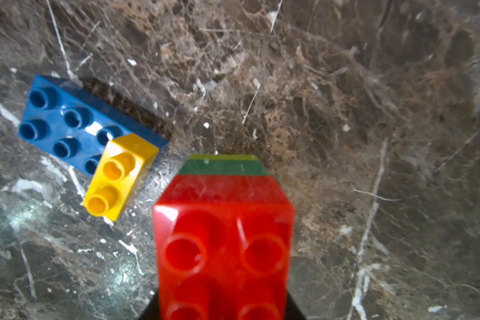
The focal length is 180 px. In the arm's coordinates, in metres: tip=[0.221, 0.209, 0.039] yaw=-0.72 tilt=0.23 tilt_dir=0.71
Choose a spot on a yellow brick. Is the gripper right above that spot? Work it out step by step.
Yellow brick: at (121, 176)
Where the gripper would land: (221, 224)
Gap right in the image: about -0.041 m
Gap up in the image: about 0.048 m
Image right, in the arm's axes = (cos(yaw), sin(yaw)) = (cos(-0.72), sin(-0.72)) = (0.752, -0.659)
Image up, in the arm's axes = (-sin(yaw), cos(yaw)) = (0.659, 0.752)
Move = gap right * image right + gap up * image up = -0.041 * (0.752, -0.659) + 0.048 * (0.659, 0.752) = (0.001, 0.063) m
New position = tip + move = (0.221, 0.209) + (0.001, 0.063) = (0.222, 0.272) m
Length of the move = sqrt(0.001^2 + 0.063^2) = 0.063 m
Lined up (within 0.02 m)? 0.063 >= 0.02, so no
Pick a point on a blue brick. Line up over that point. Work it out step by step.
Blue brick: at (68, 120)
Where the gripper would land: (221, 224)
Gap right in the image: about -0.075 m
Gap up in the image: about 0.067 m
Image right, in the arm's axes = (cos(yaw), sin(yaw)) = (cos(-0.72), sin(-0.72)) = (0.752, -0.659)
Image up, in the arm's axes = (-sin(yaw), cos(yaw)) = (0.659, 0.752)
Move = gap right * image right + gap up * image up = -0.075 * (0.752, -0.659) + 0.067 * (0.659, 0.752) = (-0.012, 0.100) m
New position = tip + move = (0.221, 0.209) + (-0.012, 0.100) = (0.209, 0.309) m
Length of the move = sqrt((-0.012)^2 + 0.100^2) = 0.101 m
Lined up before the move (within 0.02 m)? 0.101 >= 0.02, so no
